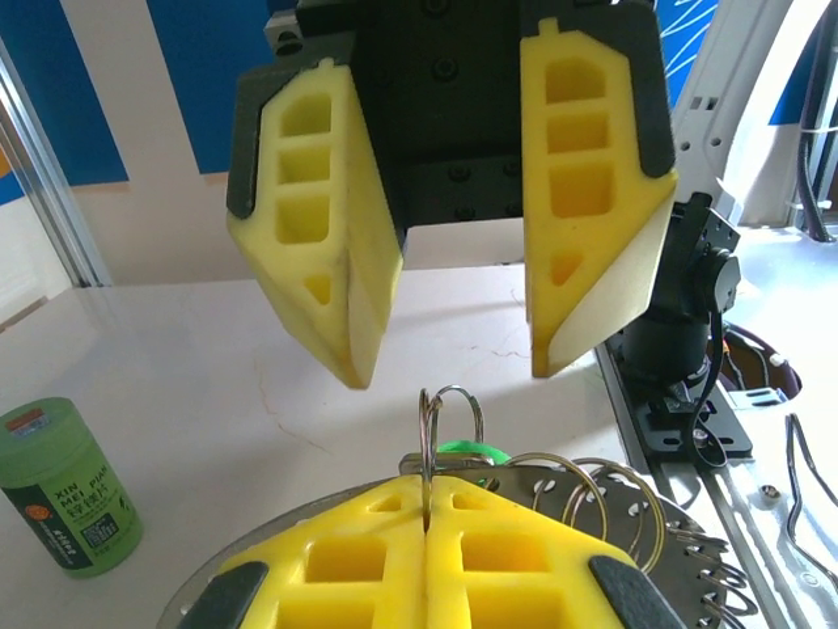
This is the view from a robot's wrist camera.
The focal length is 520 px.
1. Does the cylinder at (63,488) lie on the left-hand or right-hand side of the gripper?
Left.
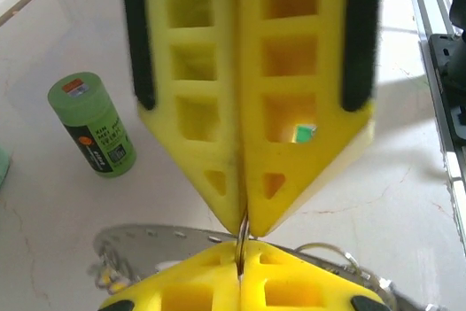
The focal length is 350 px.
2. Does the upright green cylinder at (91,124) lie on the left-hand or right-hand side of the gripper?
Left.
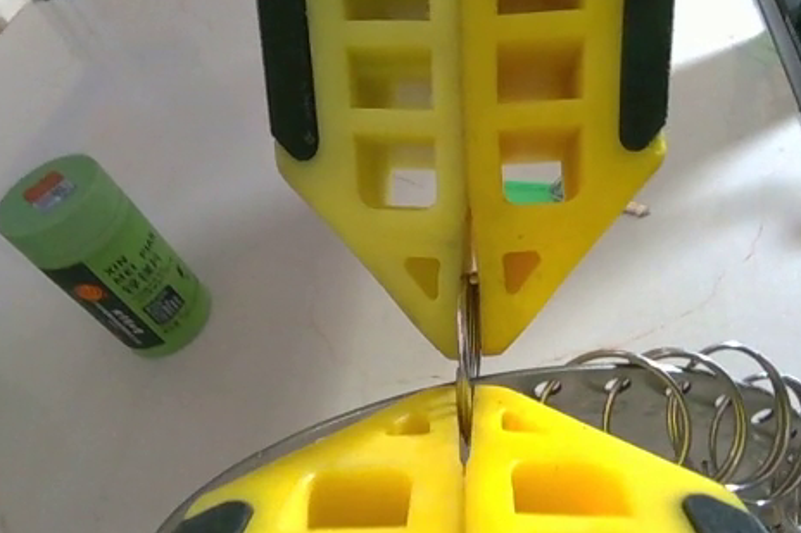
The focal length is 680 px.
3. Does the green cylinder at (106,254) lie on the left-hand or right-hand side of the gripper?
Left.
